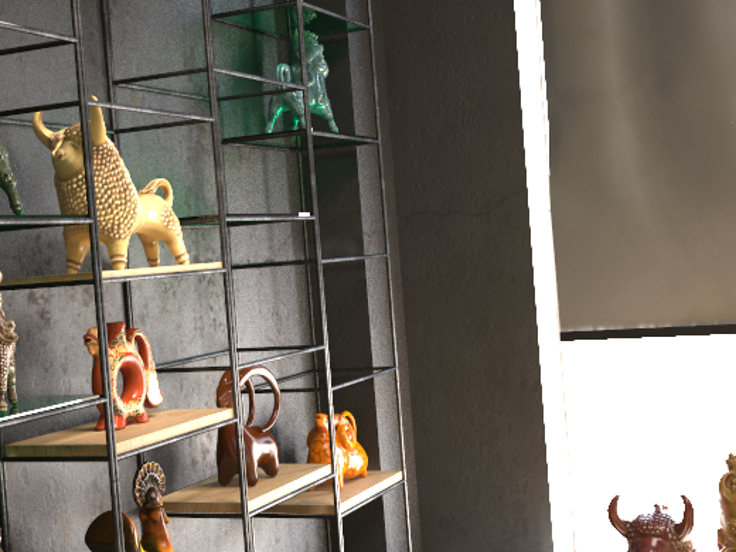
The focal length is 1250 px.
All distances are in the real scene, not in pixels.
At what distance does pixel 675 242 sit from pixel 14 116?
2017 mm

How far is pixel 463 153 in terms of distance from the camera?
13.0ft

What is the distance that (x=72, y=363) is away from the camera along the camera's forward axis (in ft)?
8.83

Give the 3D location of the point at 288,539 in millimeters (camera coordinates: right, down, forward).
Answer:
(-230, 759, 3587)

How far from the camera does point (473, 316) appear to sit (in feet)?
13.0

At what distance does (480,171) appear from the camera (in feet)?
12.9

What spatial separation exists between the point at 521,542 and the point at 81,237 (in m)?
2.00

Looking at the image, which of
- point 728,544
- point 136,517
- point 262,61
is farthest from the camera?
point 262,61

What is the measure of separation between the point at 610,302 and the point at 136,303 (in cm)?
154

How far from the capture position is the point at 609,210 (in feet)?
12.4

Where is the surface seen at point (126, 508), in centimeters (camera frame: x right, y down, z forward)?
(-55, 53, 284)

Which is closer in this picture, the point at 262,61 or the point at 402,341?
the point at 262,61

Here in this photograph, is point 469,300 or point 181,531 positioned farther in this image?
point 469,300

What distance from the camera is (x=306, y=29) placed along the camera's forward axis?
364cm

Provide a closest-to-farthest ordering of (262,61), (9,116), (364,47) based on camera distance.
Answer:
(9,116) → (262,61) → (364,47)

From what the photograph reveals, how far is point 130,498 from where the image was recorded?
2.86m

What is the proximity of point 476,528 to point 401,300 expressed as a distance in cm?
76

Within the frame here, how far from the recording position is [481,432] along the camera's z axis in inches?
156

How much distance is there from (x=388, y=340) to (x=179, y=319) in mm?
968

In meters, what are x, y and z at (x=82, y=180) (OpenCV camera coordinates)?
(-0.56, -0.19, 2.45)

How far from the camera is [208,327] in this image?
3242 millimetres

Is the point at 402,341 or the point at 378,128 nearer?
the point at 378,128

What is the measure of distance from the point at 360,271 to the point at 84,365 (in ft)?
4.03
